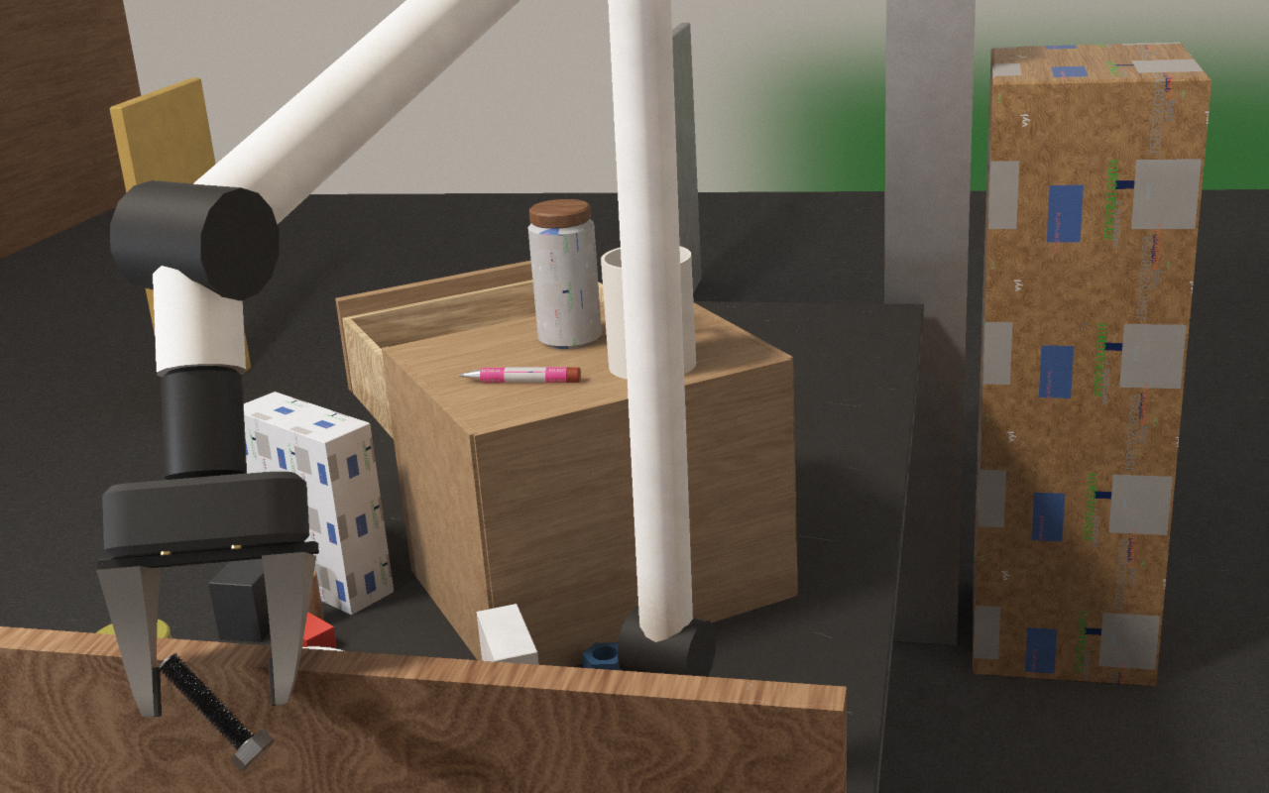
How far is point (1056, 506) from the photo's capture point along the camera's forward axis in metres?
2.350

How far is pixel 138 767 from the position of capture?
0.770 meters

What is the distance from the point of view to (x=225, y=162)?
74.7 centimetres

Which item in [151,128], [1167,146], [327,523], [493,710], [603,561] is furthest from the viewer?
[151,128]

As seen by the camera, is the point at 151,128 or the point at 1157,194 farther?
the point at 151,128

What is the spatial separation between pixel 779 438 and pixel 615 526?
0.628ft

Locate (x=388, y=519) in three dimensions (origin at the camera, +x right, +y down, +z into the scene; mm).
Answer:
(-298, 149, 1722)

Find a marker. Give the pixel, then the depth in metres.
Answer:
(525, 375), 1.374 metres

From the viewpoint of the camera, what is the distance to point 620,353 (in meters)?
1.370

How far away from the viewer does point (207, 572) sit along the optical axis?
3.031 metres

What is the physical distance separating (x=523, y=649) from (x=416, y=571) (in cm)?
35.5

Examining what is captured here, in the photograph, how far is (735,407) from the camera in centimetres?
138.7

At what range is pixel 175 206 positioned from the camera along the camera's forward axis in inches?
28.09

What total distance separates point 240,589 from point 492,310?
49.8cm

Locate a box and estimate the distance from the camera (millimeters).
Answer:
[332, 492], 1462 millimeters

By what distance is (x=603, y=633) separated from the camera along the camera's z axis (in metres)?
1.403

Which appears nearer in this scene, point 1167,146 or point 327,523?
point 327,523

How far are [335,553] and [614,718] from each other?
0.863 m

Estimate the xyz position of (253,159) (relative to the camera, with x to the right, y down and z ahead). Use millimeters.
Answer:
(-200, -124, 746)
